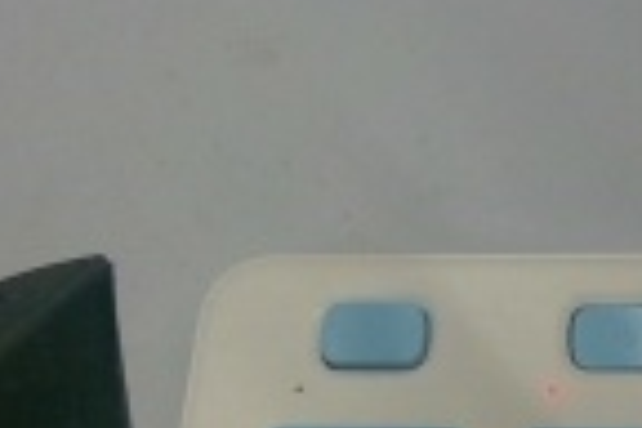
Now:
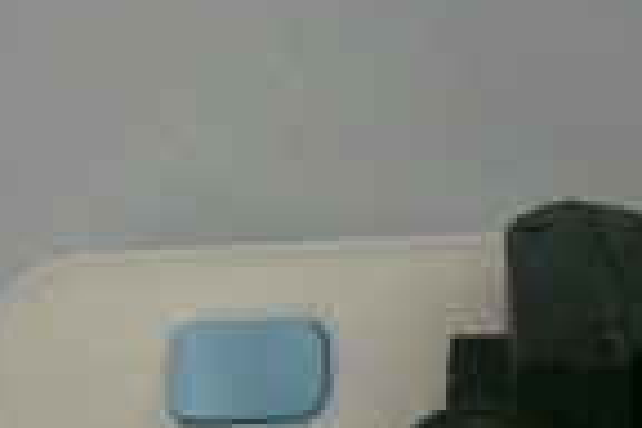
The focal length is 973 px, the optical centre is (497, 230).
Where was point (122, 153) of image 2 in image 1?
[291, 201]
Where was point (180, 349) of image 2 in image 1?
[330, 319]
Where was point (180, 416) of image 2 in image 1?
[328, 362]
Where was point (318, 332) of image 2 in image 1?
[423, 313]
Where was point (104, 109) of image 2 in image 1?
[281, 170]
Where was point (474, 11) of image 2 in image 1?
[549, 109]
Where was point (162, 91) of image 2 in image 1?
[322, 159]
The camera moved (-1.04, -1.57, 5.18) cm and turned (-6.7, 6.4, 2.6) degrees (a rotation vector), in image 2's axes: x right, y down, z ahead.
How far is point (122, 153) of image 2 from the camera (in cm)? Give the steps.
In image 1: (291, 201)
Lens distortion: small
With the camera's turn undone = (291, 201) rotated by (6.7, -6.4, -2.6) degrees = (168, 96)
Shift in y = 96 - 153 = -57 px
Pixels from centre = 96 - 230 = -134 px
Depth = (focal length · move down - pixels from centre · move ahead) / shift = (973 · (-1.57) - (-134) · 5.18) / (-57) = (-1527.61 - (-694.12)) / (-57) = -833.49 / (-57) = 14.6 cm
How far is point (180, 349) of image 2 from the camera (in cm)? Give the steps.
In image 1: (330, 319)
Lens distortion: small
With the camera's turn undone = (330, 319) rotated by (6.7, -6.4, -2.6) degrees = (218, 216)
Shift in y = 216 - 349 = -133 px
Pixels from centre = 216 - 230 = -14 px
Depth = (focal length · move down - pixels from centre · move ahead) / shift = (973 · (-1.57) - (-14) · 5.18) / (-133) = (-1527.61 - (-72.52)) / (-133) = -1455.09 / (-133) = 10.9 cm
